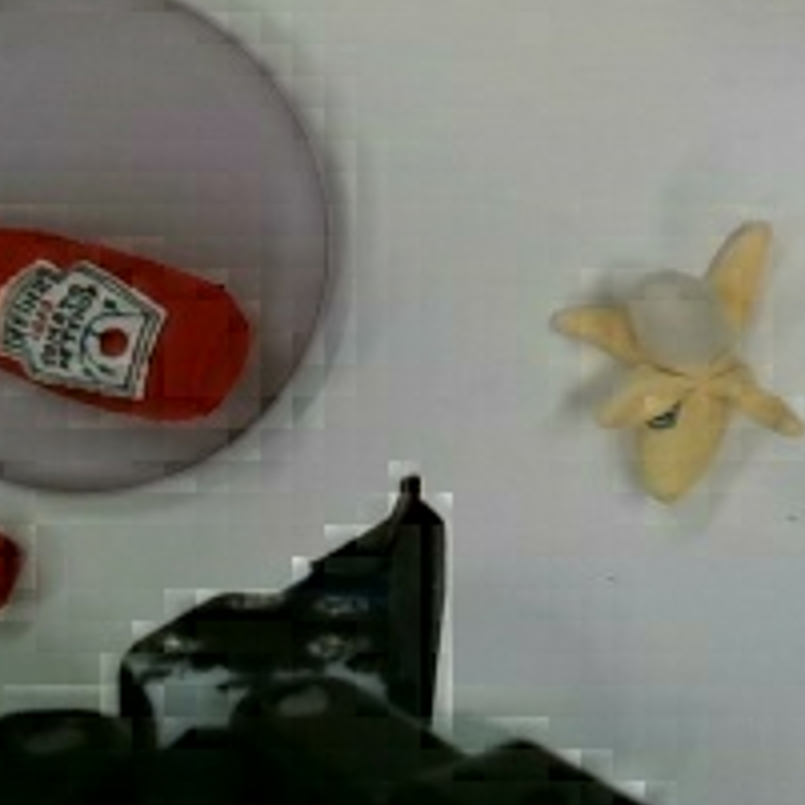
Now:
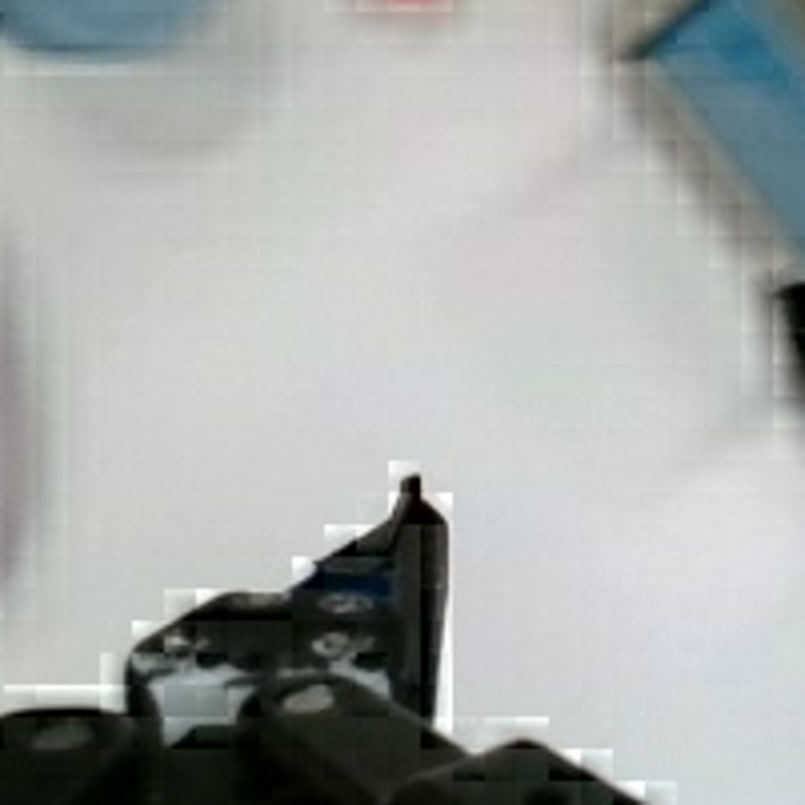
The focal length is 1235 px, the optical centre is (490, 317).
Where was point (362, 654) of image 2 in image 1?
on the gripper
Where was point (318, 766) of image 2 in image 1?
on the gripper
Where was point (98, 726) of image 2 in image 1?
on the gripper
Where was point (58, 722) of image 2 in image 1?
on the gripper
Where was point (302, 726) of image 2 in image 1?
on the gripper
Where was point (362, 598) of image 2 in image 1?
on the gripper
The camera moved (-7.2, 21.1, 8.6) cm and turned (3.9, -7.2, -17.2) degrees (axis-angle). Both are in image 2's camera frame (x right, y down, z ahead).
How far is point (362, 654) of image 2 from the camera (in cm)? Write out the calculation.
In image 1: it moves with the camera, so can't triangulate
Depth by eye ≈ 11.4 cm
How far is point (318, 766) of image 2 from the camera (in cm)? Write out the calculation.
In image 1: it moves with the camera, so can't triangulate
Depth by eye ≈ 9.4 cm
